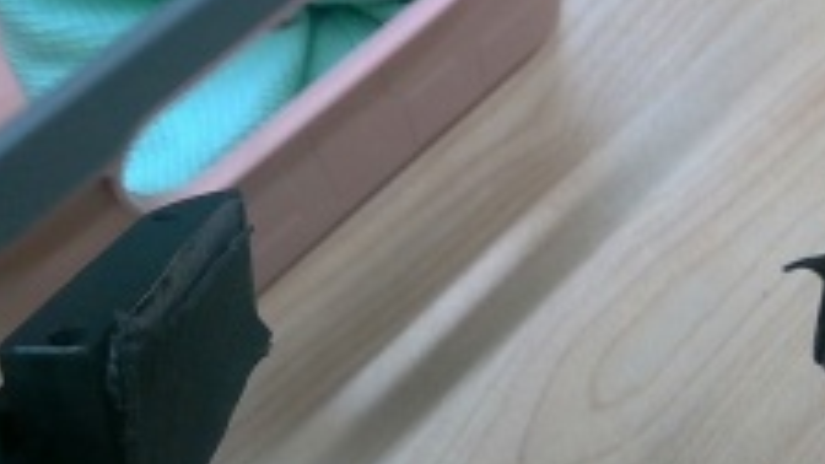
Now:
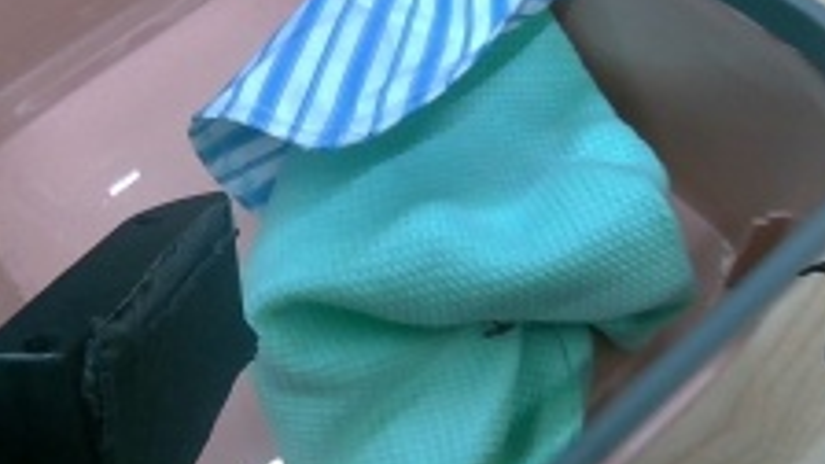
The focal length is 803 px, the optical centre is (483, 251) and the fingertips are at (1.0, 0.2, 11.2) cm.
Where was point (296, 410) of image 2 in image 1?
[43, 75]
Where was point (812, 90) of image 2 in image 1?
out of view
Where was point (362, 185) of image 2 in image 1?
out of view
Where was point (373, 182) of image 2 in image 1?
out of view
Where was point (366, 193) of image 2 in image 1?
out of view
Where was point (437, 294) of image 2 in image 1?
out of view
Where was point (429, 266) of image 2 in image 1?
out of view
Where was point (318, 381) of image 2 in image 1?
[66, 44]
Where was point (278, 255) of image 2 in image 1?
out of view
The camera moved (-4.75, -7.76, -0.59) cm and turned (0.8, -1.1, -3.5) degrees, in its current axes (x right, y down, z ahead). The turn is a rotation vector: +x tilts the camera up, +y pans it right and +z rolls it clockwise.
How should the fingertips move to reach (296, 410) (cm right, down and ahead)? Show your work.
In image 1: (43, 75)
Lens distortion: small
With the camera's turn undone = (43, 75) rotated by (-0.8, 1.1, 3.5) degrees = (75, 63)
Disparity in y = 63 - 410 = -347 px
Pixels from centre = 63 - 251 = -188 px
Depth = (focal length × move down - pixels from centre × move ahead) / disparity = (803 × (-7.76) - (-188) × (-0.59)) / (-347) = (-6231.28 - 110.92) / (-347) = -6342.2 / (-347) = 18.3 cm
Right of the camera = (x - centre x) × depth / focal length = (296 - 483) × 18.3 / 803 = -4.3 cm
Down from the camera = (y - centre y) × depth / focal length = (410 - 251) × 18.3 / 803 = 3.6 cm
From the fingertips = (right, down, depth) - fingertips = (-4.3, 3.6, 18.3) - (1.0, 0.2, 11.2) = (-5.3, 3.4, 7.1) cm
Between the fingers? no
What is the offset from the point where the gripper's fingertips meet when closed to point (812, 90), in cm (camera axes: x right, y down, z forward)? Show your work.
In image 1: out of view, so can't triangulate
Depth by eye ≈ 17.3 cm
Right of the camera = (x - centre x) × depth / focal length = (812 - 483) × 17.3 / 803 = 7.1 cm
Down from the camera = (y - centre y) × depth / focal length = (90 - 251) × 17.3 / 803 = -3.5 cm
From the fingertips = (right, down, depth) - fingertips = (7.1, -3.5, 17.3) - (1.0, 0.2, 11.2) = (6.1, -3.7, 6.1) cm
Between the fingers? no
